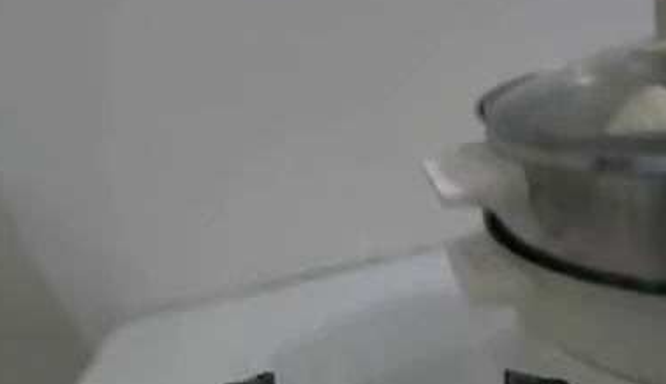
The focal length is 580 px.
Point (170, 13) has a depth from the camera of 64.1 centimeters.
The distance of point (170, 13) from point (293, 60) is about 13.8 centimeters.
The camera sees point (510, 194) at a depth of 29.7 centimeters.
Point (619, 66) lies at roughly 44.4 centimeters from the camera.
From where the picture was taken, point (90, 376) is about 60.1 centimeters away.
Point (293, 60) sits 65.8 centimeters from the camera.
